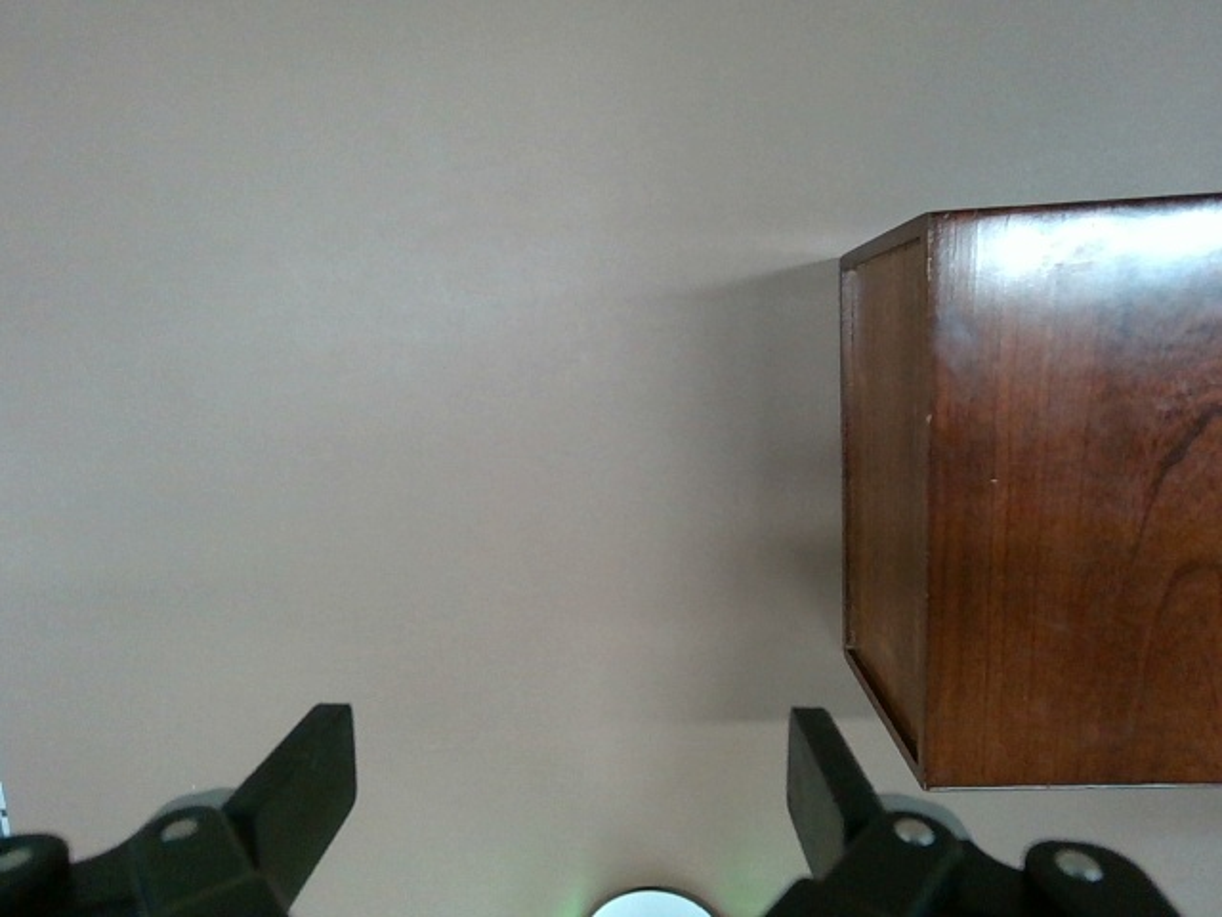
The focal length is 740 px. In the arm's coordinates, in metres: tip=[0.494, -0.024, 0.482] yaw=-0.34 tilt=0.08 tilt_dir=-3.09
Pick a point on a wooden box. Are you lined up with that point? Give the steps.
Wooden box: pixel (1041, 490)
Spot straight below the gripper: (645, 472)
Error right in the picture ~ 0.234 m
Error up in the picture ~ 0.014 m, ignoring height (the point only appears below the landing spot because of the viewpoint)
Picture right, in the arm's axes = (cos(yaw), sin(yaw)) = (cos(-0.34), sin(-0.34)) = (0.943, -0.333)
Picture up, in the arm's axes = (-sin(yaw), cos(yaw)) = (0.333, 0.943)
Move = error right * picture right + error up * picture up = 0.234 * (0.943, -0.333) + 0.014 * (0.333, 0.943) = (0.225, -0.065) m
New position = tip + move = (0.494, -0.024) + (0.225, -0.065) = (0.719, -0.089) m
Distance to move = sqrt(0.225**2 + (-0.065)**2) = 0.234 m
Lined up (within 0.02 m)? 0.234 >= 0.02, so no
